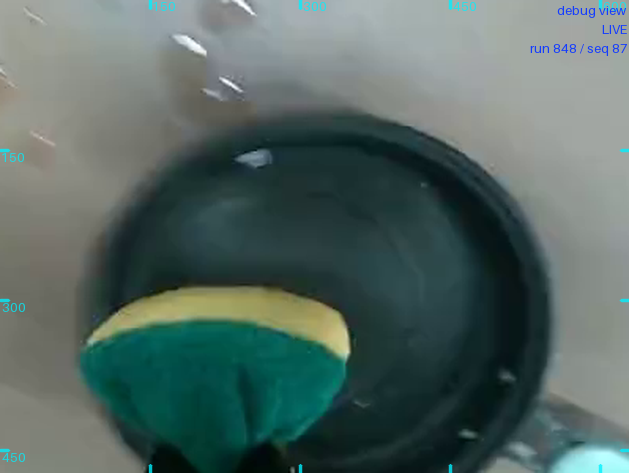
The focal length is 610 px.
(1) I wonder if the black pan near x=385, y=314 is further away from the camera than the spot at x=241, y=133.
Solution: Yes
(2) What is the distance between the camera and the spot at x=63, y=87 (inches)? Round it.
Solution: About 8 inches
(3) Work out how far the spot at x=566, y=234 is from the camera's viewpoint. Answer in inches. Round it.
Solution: About 9 inches
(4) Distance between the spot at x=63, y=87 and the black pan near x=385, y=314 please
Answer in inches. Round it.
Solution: About 6 inches
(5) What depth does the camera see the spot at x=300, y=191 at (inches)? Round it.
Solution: About 9 inches
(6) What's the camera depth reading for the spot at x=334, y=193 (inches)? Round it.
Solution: About 9 inches
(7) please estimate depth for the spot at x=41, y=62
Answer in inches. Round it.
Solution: About 8 inches
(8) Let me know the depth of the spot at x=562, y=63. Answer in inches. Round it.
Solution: About 8 inches
